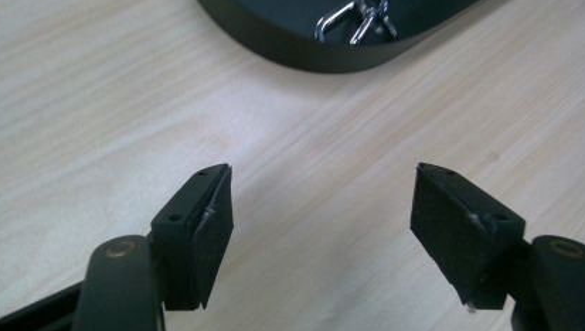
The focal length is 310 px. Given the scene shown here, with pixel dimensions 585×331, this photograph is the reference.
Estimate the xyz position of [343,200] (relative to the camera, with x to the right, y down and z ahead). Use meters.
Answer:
(0.025, 0.017, 0.152)

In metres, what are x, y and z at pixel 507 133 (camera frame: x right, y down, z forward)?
(0.124, -0.018, 0.176)

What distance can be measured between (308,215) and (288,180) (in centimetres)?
1.9

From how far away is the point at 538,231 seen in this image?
17.1cm

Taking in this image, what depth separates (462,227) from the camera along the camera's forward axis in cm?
7.4

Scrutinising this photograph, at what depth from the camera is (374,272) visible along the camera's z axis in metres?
0.150

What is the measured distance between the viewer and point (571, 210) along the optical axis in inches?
6.99

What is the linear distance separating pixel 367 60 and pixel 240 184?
0.085 meters

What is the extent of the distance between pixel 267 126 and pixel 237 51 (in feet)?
0.132

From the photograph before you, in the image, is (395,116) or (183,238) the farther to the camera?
(395,116)

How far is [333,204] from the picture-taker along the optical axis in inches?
5.93

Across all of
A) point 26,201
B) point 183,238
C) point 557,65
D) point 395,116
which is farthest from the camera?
point 557,65

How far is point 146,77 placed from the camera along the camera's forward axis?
0.142 meters

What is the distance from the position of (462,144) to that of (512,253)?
11.6 centimetres

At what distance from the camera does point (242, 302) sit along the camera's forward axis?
137 millimetres

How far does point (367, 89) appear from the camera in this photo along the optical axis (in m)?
0.162

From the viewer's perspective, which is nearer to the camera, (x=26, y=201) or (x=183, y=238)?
(x=183, y=238)

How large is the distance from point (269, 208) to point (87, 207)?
0.256 ft

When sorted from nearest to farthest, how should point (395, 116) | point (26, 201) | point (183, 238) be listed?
point (183, 238) < point (26, 201) < point (395, 116)

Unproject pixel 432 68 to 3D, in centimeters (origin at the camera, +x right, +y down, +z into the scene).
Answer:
(7.8, -5.4, 17.1)

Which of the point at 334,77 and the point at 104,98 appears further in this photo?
the point at 334,77

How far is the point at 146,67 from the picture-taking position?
0.467 feet

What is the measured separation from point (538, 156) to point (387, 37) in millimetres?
113
